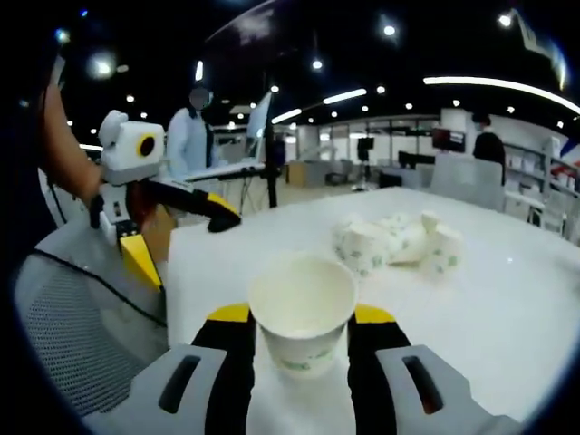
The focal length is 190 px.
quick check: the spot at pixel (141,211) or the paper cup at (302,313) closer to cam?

paper cup at (302,313)

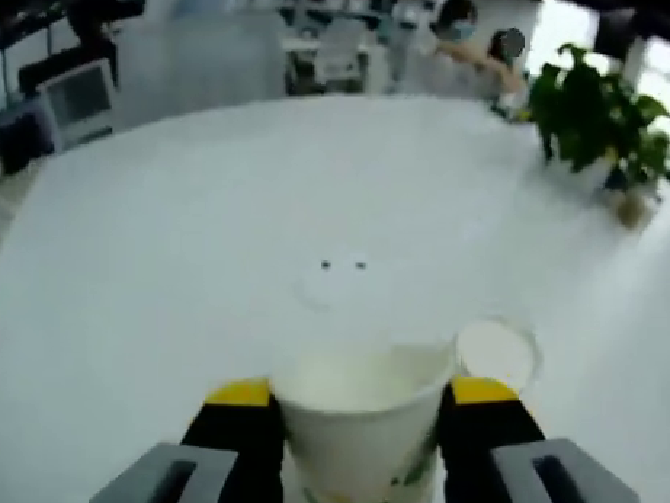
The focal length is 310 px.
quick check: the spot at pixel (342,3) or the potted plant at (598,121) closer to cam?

potted plant at (598,121)

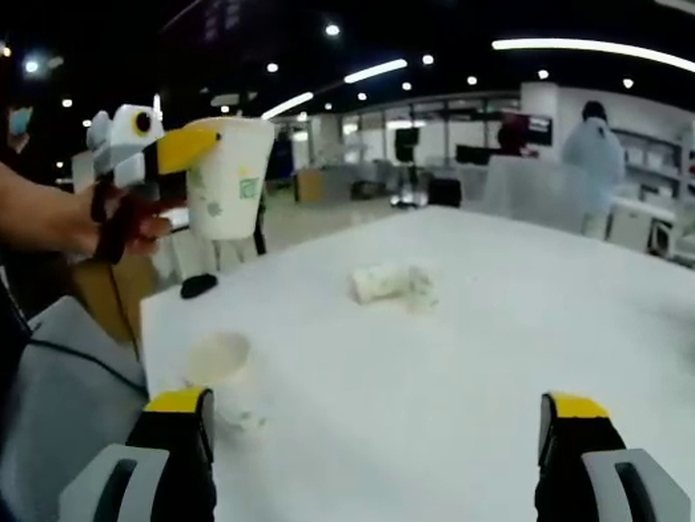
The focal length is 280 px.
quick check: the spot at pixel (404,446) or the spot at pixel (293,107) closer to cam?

spot at pixel (404,446)

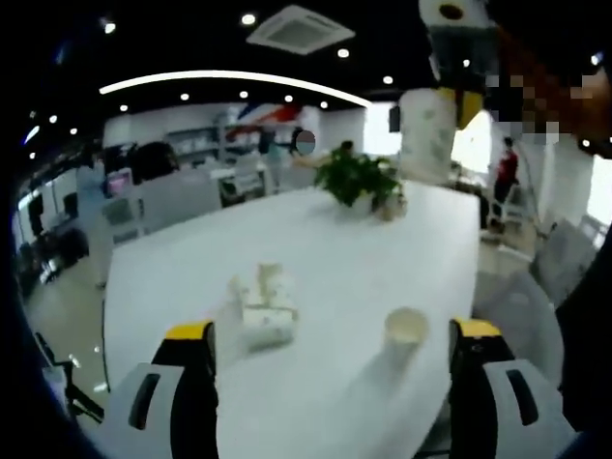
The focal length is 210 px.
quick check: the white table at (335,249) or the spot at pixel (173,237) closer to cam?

white table at (335,249)

